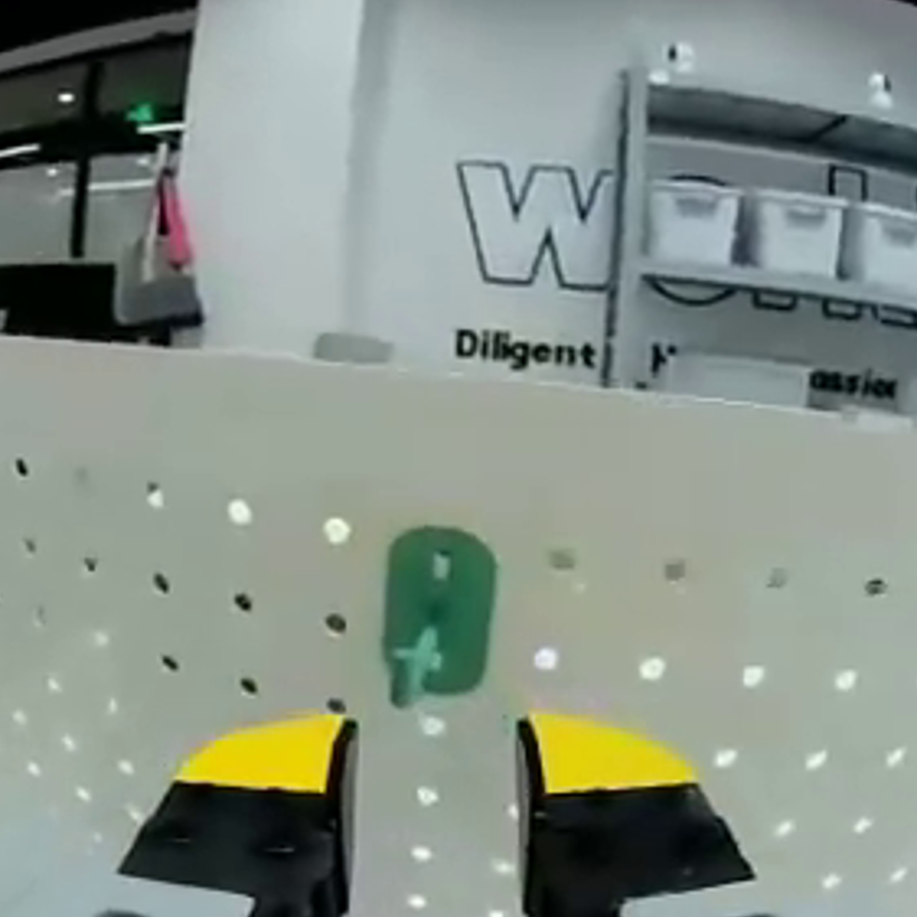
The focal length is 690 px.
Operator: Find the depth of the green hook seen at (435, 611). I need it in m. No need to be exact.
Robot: about 0.16 m
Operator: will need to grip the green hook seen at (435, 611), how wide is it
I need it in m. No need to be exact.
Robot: about 0.03 m
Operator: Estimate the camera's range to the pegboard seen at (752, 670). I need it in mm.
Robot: about 143 mm
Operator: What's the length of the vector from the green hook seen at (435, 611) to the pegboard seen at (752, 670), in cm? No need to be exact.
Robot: about 8 cm
